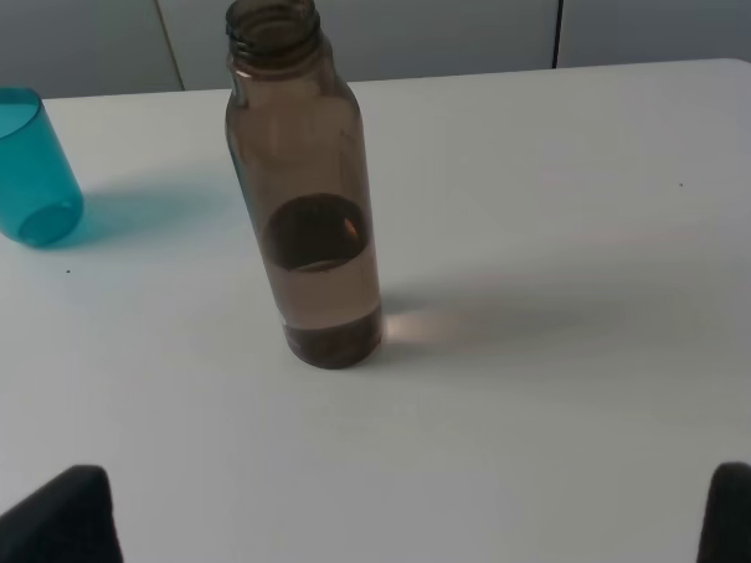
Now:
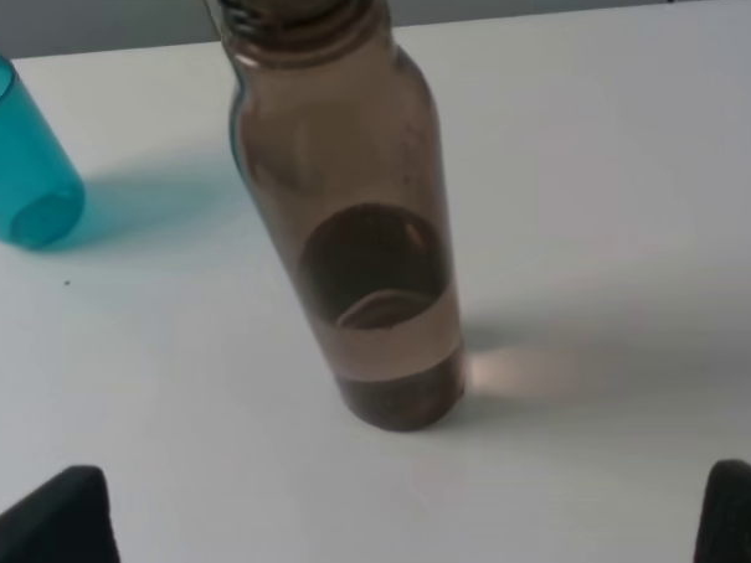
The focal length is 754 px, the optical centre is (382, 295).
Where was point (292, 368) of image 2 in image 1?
[251, 329]
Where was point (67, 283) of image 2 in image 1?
[67, 272]
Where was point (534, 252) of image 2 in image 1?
[435, 248]
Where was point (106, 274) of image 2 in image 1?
[97, 266]
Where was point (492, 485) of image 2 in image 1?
[402, 401]
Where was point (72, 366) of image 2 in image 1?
[73, 331]
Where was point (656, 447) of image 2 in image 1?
[518, 373]
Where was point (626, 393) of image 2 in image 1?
[499, 340]
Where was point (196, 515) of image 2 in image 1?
[178, 429]
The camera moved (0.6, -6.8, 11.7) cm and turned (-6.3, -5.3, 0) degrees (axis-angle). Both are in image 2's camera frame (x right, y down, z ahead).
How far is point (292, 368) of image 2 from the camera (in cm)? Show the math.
In image 1: (251, 329)
Lens distortion: small
Corrected for the turn = (251, 329) rotated by (6.3, 5.3, 0) degrees = (322, 246)
Shift in y = 246 − 368 = -122 px
Pixels from centre = 246 − 295 = -49 px
Depth = (focal length × move down − pixels from centre × move ahead) ÷ shift = (754 × (-6.8) − (-49) × 11.7) ÷ (-122) = (-5127.2 − (-573.3)) ÷ (-122) = -4553.9 ÷ (-122) = 37.3 cm
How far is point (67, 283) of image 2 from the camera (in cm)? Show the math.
In image 1: (67, 272)
Lens distortion: small
Corrected for the turn = (67, 272) rotated by (6.3, 5.3, 0) degrees = (144, 191)
Shift in y = 191 − 283 = -92 px
Pixels from centre = 191 − 295 = -104 px
Depth = (focal length × move down − pixels from centre × move ahead) ÷ shift = (754 × (-6.8) − (-104) × 11.7) ÷ (-92) = (-5127.2 − (-1216.8)) ÷ (-92) = -3910.4 ÷ (-92) = 42.5 cm
